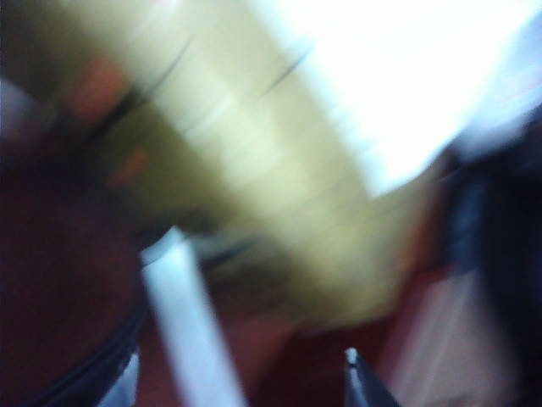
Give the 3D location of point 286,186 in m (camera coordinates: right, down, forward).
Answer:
(0.003, -0.006, 0.120)

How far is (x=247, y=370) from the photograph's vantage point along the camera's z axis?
21.8cm

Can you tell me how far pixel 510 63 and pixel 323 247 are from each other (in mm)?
96

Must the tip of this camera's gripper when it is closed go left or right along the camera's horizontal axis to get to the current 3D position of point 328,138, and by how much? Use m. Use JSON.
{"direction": "right", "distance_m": 0.026}

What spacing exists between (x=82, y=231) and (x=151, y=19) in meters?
0.10

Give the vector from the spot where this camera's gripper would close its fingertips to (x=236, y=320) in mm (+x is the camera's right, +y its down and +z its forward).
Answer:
(-14, 26, 119)

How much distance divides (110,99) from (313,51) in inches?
2.61

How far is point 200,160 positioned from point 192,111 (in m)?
0.02

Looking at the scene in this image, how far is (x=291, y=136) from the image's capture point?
4.64 inches

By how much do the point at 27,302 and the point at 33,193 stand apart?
42mm

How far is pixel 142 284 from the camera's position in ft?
0.59

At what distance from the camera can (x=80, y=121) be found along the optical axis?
0.14 meters

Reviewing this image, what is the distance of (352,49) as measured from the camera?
0.440 feet

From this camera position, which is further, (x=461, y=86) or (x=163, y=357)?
(x=163, y=357)

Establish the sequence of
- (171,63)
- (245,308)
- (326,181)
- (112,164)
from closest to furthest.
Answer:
(171,63) < (326,181) < (112,164) < (245,308)

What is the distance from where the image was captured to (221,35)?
10.3cm

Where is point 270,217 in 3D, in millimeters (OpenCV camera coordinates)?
(-3, 4, 130)

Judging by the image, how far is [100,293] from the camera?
167mm

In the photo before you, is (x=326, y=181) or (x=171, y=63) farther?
(x=326, y=181)

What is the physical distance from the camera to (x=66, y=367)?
155 mm

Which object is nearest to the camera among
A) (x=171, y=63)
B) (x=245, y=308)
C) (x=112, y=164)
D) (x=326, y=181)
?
(x=171, y=63)

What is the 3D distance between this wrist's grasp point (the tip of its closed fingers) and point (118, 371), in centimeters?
2.8

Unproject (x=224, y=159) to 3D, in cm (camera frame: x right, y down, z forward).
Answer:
(-1.6, -1.4, 11.8)

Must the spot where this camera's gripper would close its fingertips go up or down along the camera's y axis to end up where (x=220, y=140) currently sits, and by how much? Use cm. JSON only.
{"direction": "up", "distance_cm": 5.7}

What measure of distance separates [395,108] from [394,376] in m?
0.12

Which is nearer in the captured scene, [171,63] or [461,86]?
[171,63]

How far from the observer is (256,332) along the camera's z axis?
22.2 centimetres
